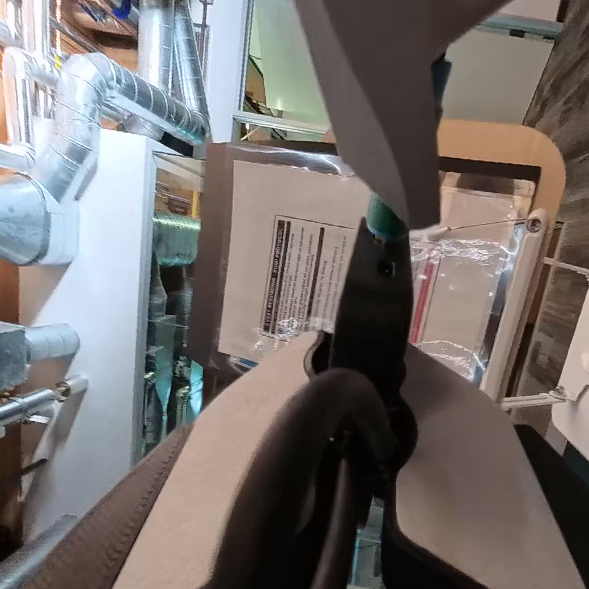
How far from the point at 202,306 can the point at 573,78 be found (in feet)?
11.093

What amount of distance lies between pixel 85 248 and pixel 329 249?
2854 mm

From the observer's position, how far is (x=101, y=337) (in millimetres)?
3067

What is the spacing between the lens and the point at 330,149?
47.2 cm

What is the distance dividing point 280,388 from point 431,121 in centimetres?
6.2

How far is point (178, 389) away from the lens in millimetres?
4585

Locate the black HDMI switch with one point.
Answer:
[371,299]

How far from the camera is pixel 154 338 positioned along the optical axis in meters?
3.917

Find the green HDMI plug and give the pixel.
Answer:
(379,220)

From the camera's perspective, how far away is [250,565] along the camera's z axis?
54 mm

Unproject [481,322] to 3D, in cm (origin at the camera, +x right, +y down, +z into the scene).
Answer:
(17.0, 2.7, 39.5)

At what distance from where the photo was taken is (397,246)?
103mm

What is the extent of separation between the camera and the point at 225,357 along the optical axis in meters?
0.540

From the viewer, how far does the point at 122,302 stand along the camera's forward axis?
3.020 metres

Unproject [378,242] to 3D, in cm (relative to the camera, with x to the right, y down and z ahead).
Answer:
(1.9, -1.1, 10.4)

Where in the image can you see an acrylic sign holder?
(458, 299)
